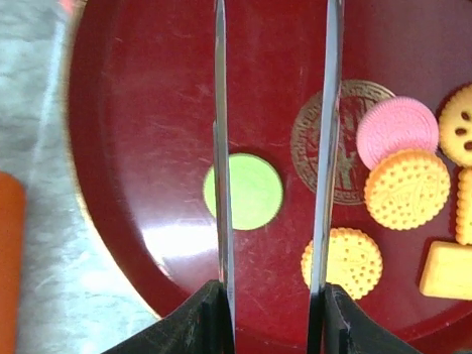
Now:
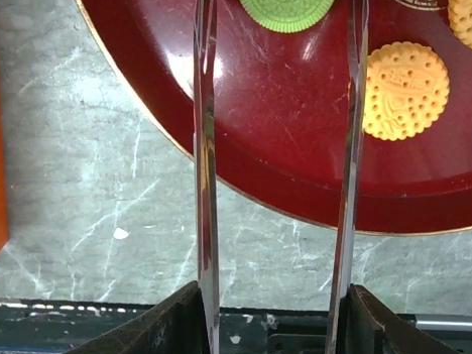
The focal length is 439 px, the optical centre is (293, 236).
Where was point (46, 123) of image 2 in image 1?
[55, 311]
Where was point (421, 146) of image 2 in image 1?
[369, 306]
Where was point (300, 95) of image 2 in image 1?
[264, 273]
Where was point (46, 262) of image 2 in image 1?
out of view
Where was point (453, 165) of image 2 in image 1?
[402, 318]
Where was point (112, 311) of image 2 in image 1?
out of view
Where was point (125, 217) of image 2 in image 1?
out of view
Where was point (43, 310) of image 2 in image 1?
out of view
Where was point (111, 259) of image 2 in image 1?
out of view
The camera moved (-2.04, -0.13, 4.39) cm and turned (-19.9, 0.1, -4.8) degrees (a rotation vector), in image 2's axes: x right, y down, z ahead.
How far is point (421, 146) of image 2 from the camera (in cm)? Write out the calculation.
Match in image 1: (369, 306)
Lens distortion: small
Without the rotation = (369, 306) rotated by (19.9, -0.1, 4.8) degrees = (369, 158)
Shift in x = 369 - 421 = -52 px
Pixels from centre = 369 - 293 = 76 px
Depth = (focal length * move right - pixels from centre * move ahead) / shift = (439 * (-2.04) - 76 * 4.39) / (-52) = (-895.56 - 333.64) / (-52) = -1229.2 / (-52) = 23.6 cm
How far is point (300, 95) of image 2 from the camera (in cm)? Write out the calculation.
Match in image 1: (264, 273)
Lens distortion: small
Without the rotation = (264, 273) rotated by (19.9, -0.1, 4.8) degrees = (266, 115)
Shift in x = 266 - 300 = -34 px
Pixels from centre = 266 - 293 = -27 px
Depth = (focal length * move right - pixels from centre * move ahead) / shift = (439 * (-2.04) - (-27) * 4.39) / (-34) = (-895.56 - (-118.53)) / (-34) = -777.03 / (-34) = 22.9 cm
